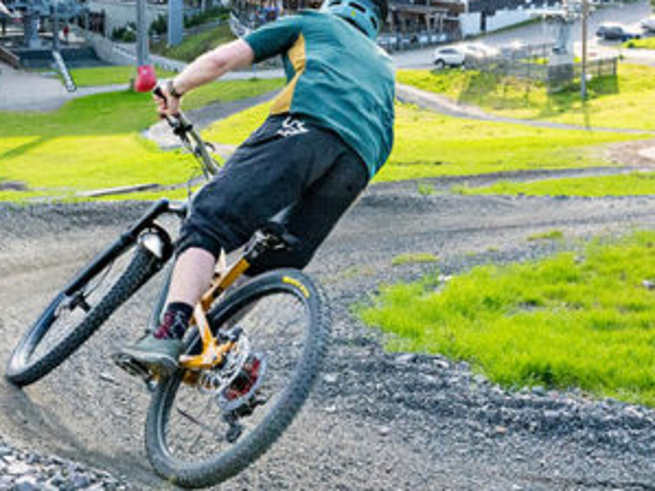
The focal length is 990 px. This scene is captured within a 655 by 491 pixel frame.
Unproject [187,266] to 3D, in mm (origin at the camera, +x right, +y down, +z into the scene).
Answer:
(-916, 133, 6398)

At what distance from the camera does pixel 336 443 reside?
8136 mm

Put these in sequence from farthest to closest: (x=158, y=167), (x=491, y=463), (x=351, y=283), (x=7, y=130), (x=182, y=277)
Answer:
(x=7, y=130) > (x=158, y=167) > (x=351, y=283) > (x=491, y=463) > (x=182, y=277)

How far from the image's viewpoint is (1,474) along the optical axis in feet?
18.1

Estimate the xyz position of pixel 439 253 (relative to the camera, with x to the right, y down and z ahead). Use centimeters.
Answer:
(169, 10, 1532)

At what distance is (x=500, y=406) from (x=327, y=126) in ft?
12.8

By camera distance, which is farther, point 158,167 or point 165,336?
point 158,167

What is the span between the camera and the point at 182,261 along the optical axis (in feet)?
21.0

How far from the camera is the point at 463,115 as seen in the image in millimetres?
56681

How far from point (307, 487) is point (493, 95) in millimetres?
58170

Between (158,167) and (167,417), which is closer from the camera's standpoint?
(167,417)

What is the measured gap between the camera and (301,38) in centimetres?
664

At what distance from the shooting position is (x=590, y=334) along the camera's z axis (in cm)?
1103

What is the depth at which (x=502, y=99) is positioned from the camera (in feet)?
205

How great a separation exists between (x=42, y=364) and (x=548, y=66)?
59910 mm

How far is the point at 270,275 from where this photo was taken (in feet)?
21.3

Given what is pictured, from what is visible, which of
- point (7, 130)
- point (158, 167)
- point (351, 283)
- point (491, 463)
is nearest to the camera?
point (491, 463)

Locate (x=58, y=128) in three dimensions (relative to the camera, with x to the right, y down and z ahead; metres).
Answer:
(-14.50, -6.29, 51.81)

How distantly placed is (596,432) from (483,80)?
194 ft

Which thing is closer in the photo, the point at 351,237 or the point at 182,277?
the point at 182,277

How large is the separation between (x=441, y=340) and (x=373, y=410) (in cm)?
193

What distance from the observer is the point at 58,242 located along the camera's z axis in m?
14.5

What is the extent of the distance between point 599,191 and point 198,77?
17.2 metres
